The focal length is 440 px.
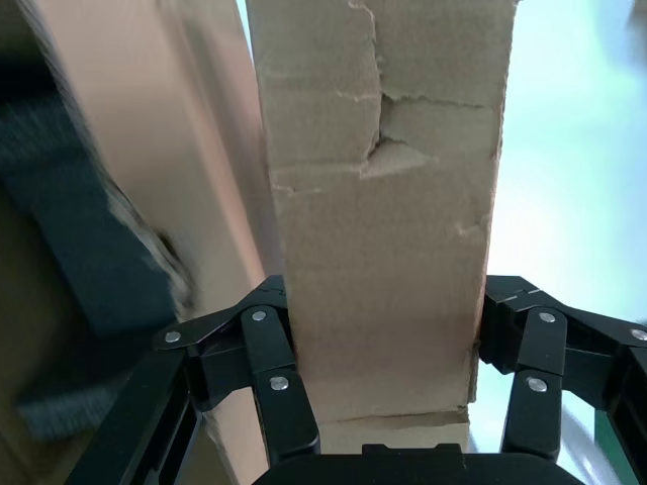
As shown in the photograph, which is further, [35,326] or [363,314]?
[35,326]

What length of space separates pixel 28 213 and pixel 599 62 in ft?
2.000

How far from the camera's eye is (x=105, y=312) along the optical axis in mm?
528

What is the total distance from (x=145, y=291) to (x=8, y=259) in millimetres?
140

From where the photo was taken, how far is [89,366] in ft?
1.668

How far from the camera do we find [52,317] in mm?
535

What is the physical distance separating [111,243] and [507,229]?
0.431 metres

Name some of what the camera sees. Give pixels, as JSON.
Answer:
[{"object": "box", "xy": [384, 201]}]

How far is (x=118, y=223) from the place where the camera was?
49.4cm

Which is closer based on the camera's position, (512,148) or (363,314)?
(363,314)

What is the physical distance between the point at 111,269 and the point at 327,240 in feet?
1.528

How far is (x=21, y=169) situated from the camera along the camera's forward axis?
0.470m

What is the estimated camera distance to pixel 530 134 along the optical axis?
1.402 feet

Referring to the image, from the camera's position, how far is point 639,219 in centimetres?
44.9

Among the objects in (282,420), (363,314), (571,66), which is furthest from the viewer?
(571,66)

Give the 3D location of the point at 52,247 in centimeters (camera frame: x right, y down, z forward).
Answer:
(-31.4, 0.5, 52.8)

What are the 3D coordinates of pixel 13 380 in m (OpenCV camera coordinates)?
(-0.329, 0.147, 0.486)

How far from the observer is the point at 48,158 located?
44.2cm
